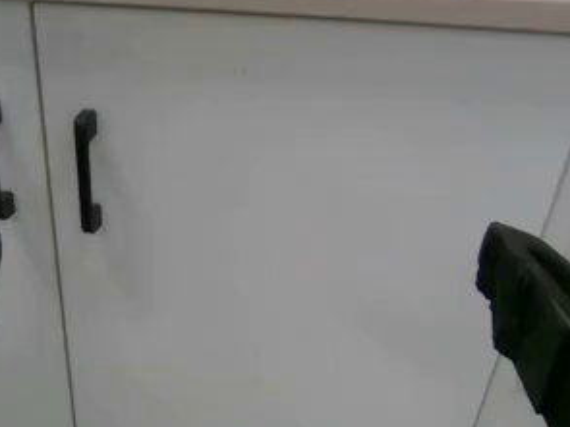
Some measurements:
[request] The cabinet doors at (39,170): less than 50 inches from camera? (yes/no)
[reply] Yes.
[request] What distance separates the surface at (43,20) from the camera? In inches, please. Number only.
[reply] 17.8
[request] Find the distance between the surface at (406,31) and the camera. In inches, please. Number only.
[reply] 17.3
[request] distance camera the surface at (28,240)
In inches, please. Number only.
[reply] 21.2
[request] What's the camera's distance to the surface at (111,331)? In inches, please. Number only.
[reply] 22.6
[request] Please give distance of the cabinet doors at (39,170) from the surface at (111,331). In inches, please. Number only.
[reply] 6.6
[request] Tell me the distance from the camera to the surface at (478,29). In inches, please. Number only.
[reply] 17.1
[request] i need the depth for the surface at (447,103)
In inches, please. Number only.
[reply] 18.1
